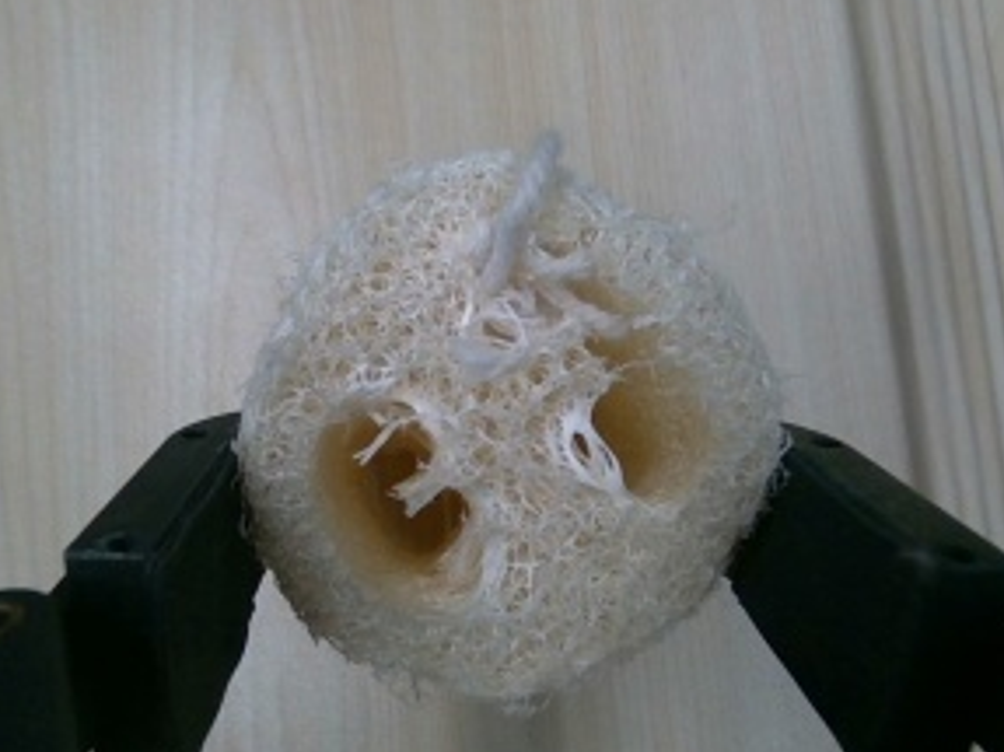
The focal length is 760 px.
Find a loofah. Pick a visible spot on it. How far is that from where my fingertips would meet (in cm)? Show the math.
Where the fingertips would meet: at (482, 449), depth ≈ 11.2 cm
Loofah: at (512, 435), depth ≈ 7.1 cm
Forward = object depth − fingertip depth = 7.1 − 11.2 = -4.1 cm
Right of the fingertips ≈ 0.0 cm
Down from the fingertips ≈ -0.4 cm
Distance = √(forward² + right² + down²) = √((-4.1)² + 0.0² + (-0.4)²) = 4.1 cm
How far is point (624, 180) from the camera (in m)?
0.171
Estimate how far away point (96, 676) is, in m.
0.067
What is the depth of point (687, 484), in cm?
7.3
